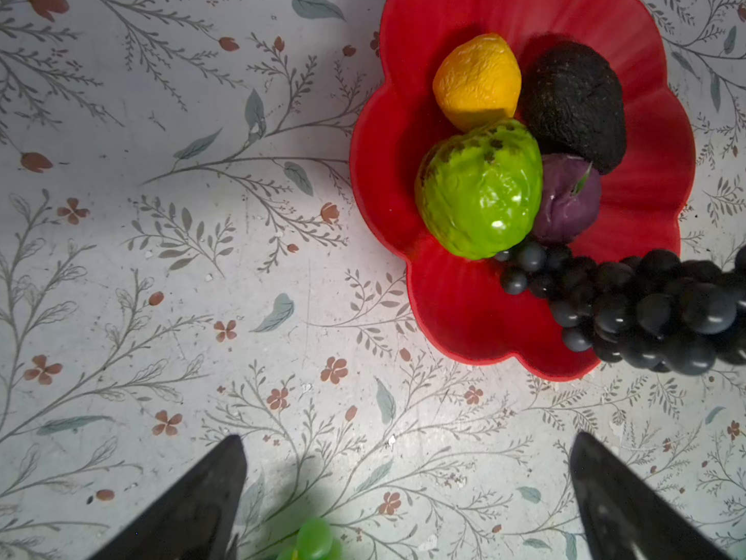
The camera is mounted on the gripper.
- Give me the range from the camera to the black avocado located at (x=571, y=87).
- 218 mm
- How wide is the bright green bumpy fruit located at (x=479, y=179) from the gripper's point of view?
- 69 mm
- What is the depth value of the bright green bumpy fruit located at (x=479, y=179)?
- 177 mm
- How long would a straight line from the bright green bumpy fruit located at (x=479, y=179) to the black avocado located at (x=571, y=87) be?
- 100 mm
